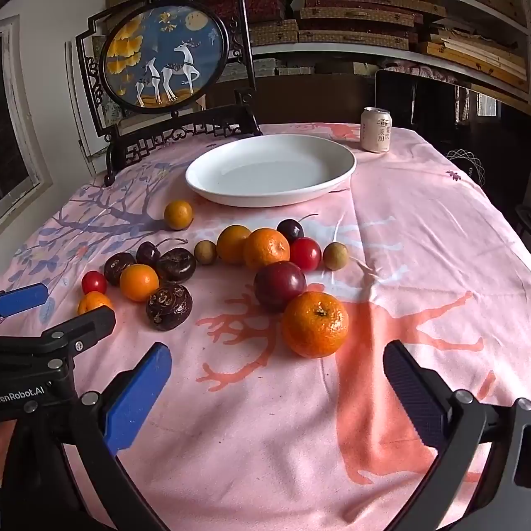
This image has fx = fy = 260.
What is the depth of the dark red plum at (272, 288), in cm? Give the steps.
True size: about 3.9 cm
Edges: (259, 301), (297, 266)
Apparent size = sqrt((297 - 259)^2 + (301 - 266)^2) = 52 px
Distance from the camera = focal length * true size / apparent size = 260 * 3.9 / 52 = 19.5 cm
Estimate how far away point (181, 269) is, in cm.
21.9
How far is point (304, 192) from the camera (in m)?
0.27
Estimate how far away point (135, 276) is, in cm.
20.2
